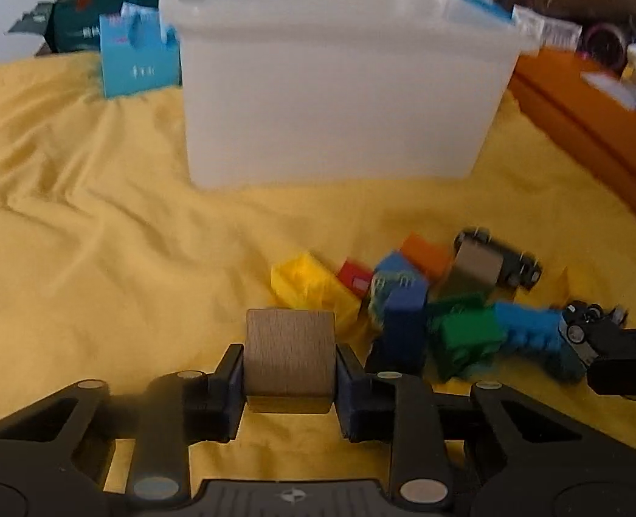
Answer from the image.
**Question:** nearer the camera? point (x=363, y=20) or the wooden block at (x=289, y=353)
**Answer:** Between the wooden block at (x=289, y=353) and point (x=363, y=20), the nearer to the camera turns out to be the wooden block at (x=289, y=353).

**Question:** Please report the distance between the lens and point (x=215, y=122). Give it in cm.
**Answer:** From where the picture was taken, point (x=215, y=122) is about 28.7 cm away.

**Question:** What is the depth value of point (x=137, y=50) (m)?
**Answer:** In camera coordinates, point (x=137, y=50) has a depth of 0.392 m.

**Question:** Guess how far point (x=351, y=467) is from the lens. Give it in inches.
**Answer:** From the lens, point (x=351, y=467) is about 7.8 in away.

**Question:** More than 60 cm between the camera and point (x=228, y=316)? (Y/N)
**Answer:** N.

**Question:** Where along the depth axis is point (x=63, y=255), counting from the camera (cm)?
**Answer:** Point (x=63, y=255) has a depth from the camera of 25.2 cm.

